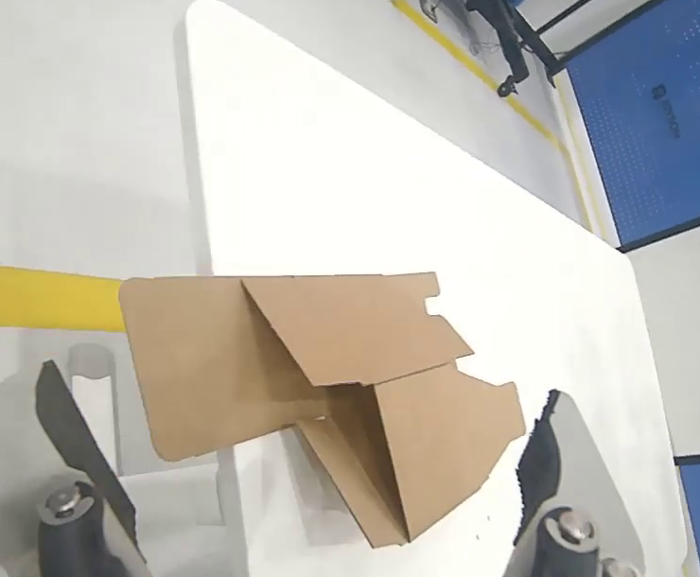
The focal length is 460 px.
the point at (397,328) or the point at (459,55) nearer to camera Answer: the point at (397,328)
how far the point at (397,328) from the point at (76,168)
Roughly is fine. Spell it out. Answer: eighty-two centimetres
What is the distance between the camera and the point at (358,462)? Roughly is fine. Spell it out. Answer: twenty-two centimetres
